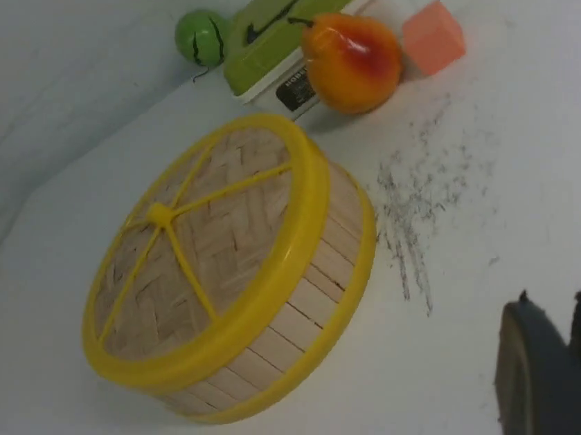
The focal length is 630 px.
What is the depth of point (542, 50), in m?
0.439
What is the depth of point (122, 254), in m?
0.486
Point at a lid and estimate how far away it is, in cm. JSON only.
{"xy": [208, 256], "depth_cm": 41.3}
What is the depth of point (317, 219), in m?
0.403
